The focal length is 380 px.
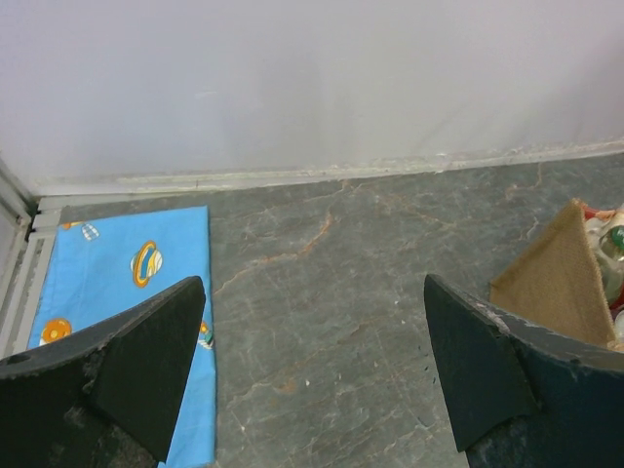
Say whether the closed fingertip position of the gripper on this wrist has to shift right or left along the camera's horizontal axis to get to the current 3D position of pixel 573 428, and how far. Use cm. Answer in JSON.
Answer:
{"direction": "right", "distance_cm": 4.5}

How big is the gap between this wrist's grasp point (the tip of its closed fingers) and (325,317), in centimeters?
27.9

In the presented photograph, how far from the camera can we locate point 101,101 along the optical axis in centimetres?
40.8

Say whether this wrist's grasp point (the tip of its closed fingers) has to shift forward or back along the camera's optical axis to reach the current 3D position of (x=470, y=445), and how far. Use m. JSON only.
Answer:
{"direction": "back", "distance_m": 0.046}

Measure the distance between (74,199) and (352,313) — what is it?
1.293ft

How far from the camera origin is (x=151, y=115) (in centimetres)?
43.1

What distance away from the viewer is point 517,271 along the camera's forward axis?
391 mm

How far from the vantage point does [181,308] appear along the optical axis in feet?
0.410

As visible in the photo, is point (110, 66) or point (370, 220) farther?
point (370, 220)

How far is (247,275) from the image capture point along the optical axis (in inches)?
17.45

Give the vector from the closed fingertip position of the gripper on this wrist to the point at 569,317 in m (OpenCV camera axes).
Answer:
(0.203, 0.048, 0.151)

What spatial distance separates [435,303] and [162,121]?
41.0cm

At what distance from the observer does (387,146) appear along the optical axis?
1.672 feet

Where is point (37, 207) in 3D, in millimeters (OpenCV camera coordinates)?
(-375, -35, 503)

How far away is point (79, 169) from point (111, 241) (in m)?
0.115

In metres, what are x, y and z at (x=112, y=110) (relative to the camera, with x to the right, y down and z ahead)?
(-0.228, -0.136, 0.419)

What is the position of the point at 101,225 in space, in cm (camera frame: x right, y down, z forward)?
(-26.1, -0.9, 45.7)

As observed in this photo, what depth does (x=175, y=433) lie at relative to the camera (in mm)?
337

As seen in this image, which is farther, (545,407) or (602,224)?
(602,224)

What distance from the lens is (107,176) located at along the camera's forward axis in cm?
49.9

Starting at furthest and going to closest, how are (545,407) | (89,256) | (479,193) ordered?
1. (479,193)
2. (89,256)
3. (545,407)

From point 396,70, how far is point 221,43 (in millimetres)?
190

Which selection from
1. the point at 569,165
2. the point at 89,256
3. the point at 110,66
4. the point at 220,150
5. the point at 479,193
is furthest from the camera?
the point at 569,165

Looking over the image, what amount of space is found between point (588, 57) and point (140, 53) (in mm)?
504

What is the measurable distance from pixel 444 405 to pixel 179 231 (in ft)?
1.141

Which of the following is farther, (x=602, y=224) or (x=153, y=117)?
(x=153, y=117)

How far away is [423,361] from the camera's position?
1.297ft
